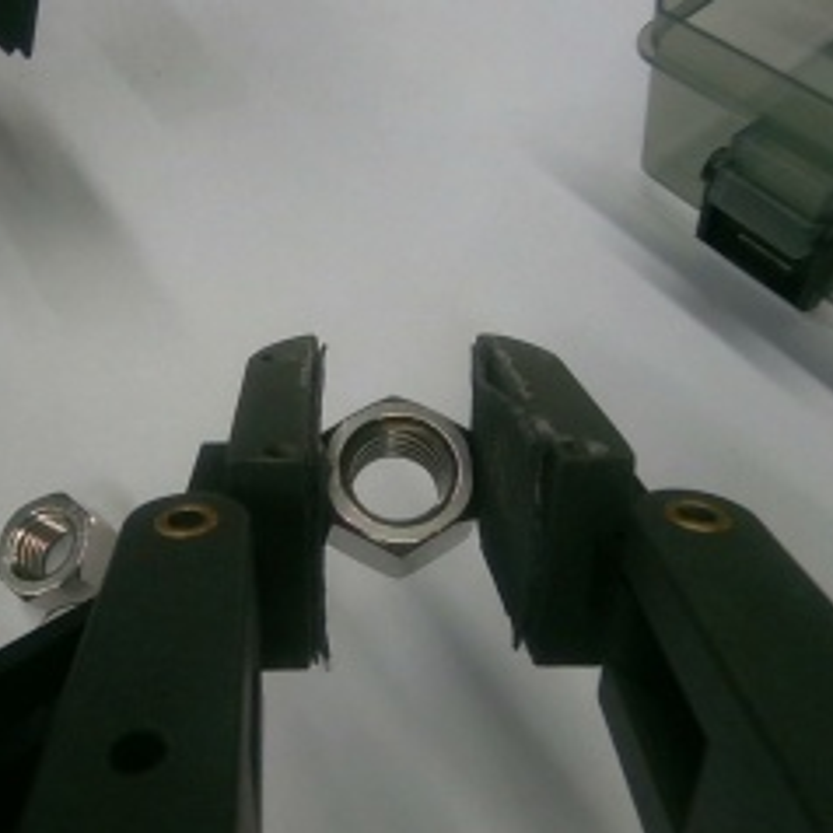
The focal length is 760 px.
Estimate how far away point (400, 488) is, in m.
0.15
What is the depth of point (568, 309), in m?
0.16
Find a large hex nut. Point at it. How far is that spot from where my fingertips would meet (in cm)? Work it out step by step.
Where the fingertips would meet: at (402, 463), depth ≈ 11.2 cm
Large hex nut: at (397, 428), depth ≈ 9.9 cm
Ahead = object depth − fingertip depth = 9.9 − 11.2 = -1.3 cm
Right of the fingertips ≈ -0.2 cm
Down from the fingertips ≈ -0.5 cm
Straight-line distance = √(ahead² + right² + down²) = √((-1.3)² + (-0.2)² + (-0.5)²) = 1.4 cm
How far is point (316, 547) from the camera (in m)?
0.08
